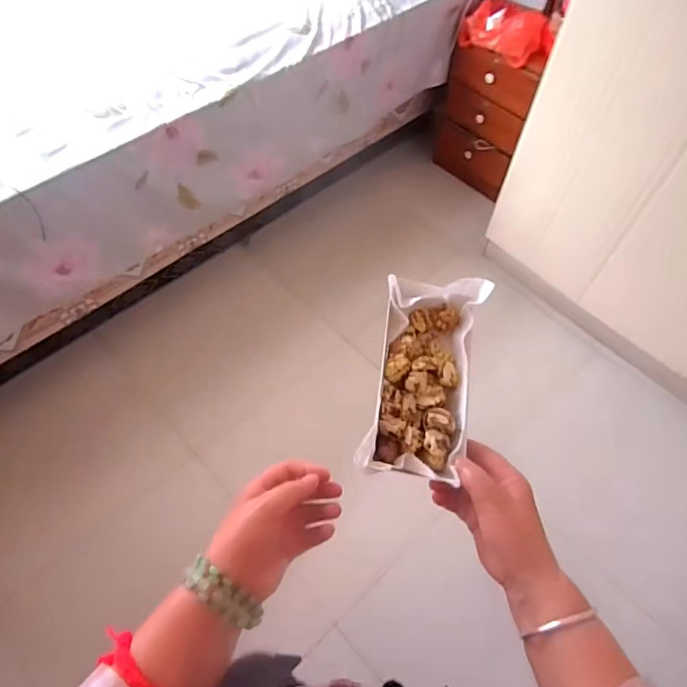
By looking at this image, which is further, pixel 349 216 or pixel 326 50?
pixel 349 216

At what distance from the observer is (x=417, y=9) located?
1438 mm

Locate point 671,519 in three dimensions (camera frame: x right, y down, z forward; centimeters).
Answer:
(104.0, 55.8, 149.9)

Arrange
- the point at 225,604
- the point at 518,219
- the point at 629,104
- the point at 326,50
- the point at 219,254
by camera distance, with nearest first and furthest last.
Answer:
the point at 225,604 → the point at 629,104 → the point at 326,50 → the point at 518,219 → the point at 219,254

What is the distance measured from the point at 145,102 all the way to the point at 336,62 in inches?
21.07

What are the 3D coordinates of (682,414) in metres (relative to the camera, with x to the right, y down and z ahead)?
(1.067, 0.226, 1.502)

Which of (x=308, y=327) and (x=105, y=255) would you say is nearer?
(x=105, y=255)

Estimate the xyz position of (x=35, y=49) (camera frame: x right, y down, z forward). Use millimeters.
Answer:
(-767, -730, 1261)

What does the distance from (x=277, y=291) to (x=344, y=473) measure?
62.7cm

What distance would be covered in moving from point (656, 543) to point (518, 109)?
1430 millimetres

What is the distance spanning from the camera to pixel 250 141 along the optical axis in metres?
1.373

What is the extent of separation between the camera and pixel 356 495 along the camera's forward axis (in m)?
1.244

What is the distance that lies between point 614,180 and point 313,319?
0.876m

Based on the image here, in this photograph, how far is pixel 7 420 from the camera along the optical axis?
4.658 feet

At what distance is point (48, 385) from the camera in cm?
147.8

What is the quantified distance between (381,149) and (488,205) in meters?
0.506

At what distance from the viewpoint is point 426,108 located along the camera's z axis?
1.821 meters

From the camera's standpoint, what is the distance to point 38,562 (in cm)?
130.2

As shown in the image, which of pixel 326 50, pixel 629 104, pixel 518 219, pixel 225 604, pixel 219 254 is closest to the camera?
pixel 225 604

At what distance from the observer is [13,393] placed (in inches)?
56.98

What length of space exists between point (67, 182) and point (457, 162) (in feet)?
4.165

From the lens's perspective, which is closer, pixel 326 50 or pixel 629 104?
pixel 629 104

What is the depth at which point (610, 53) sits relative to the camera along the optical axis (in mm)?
1122
